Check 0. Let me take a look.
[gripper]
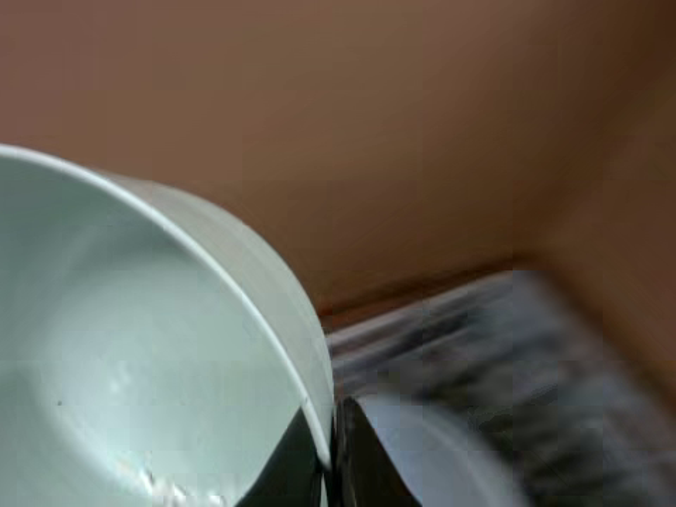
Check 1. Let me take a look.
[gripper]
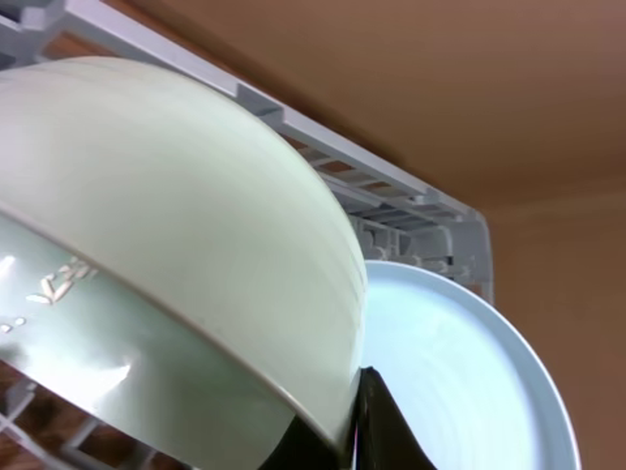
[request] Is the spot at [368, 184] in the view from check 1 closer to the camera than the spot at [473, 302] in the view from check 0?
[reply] Yes
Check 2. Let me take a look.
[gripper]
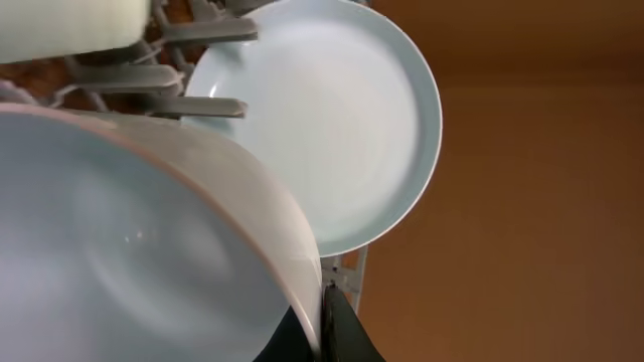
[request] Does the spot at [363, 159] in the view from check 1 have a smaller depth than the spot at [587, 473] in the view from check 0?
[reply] Yes
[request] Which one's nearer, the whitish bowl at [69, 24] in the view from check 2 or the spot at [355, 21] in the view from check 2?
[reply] The whitish bowl at [69, 24] in the view from check 2
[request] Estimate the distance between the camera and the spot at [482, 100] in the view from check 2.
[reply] 25.2 inches
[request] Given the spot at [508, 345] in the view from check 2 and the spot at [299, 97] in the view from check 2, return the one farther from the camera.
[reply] The spot at [508, 345] in the view from check 2
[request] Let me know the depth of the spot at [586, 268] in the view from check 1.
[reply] 21.6 inches
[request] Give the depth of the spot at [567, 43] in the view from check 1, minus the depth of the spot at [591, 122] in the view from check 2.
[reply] -11.1 inches
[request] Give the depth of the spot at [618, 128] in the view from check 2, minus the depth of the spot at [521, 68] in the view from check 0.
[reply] 6.9 inches
